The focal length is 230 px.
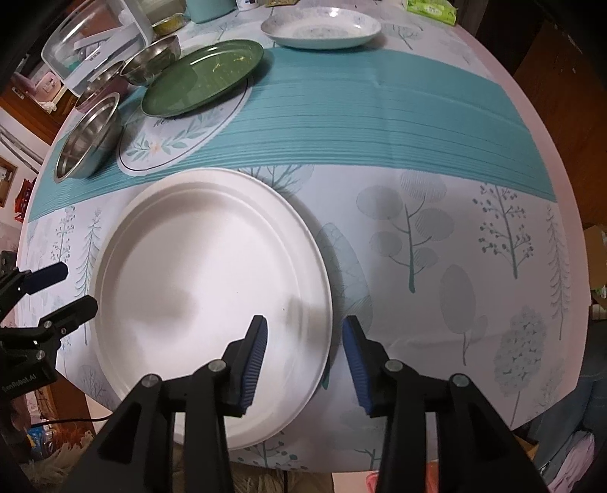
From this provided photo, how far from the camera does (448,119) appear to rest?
17.9 centimetres

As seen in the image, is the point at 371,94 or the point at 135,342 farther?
the point at 371,94

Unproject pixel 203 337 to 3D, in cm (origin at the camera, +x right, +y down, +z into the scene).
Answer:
(-7.7, 5.8, 15.8)

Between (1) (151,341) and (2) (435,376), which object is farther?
(1) (151,341)

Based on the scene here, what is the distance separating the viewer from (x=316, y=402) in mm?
144

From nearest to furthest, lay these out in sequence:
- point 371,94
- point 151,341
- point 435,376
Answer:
point 435,376 → point 151,341 → point 371,94

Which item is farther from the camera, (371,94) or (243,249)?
(371,94)

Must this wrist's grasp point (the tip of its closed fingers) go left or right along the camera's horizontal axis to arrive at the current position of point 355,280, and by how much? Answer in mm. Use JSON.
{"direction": "right", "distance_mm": 34}

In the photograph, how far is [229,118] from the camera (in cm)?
19.5

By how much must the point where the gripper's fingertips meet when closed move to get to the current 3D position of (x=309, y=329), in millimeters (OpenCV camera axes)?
(2, 6, 10)

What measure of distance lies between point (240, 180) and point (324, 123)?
97 mm

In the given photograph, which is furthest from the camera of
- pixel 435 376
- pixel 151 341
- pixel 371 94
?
pixel 371 94

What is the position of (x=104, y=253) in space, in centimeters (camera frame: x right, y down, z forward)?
(-18.7, -0.7, 15.8)

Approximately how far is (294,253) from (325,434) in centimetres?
13.6

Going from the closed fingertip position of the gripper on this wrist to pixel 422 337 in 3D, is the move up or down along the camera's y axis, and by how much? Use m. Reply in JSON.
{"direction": "down", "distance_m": 0.019}

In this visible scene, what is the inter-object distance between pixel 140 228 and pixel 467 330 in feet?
0.957

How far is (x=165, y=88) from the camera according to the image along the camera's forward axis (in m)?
0.211

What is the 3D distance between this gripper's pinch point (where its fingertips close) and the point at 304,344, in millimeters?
20

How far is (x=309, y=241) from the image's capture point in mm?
146

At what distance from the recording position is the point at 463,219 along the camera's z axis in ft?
0.523

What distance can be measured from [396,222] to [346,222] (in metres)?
0.038

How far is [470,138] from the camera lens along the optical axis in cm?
17.4

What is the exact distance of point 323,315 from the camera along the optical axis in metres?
0.139

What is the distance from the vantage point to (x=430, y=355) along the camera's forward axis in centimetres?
14.3

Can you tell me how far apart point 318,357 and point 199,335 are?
0.300 feet

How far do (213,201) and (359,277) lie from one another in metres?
0.125

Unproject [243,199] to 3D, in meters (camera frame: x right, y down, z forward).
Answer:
(-0.043, -0.044, 0.157)
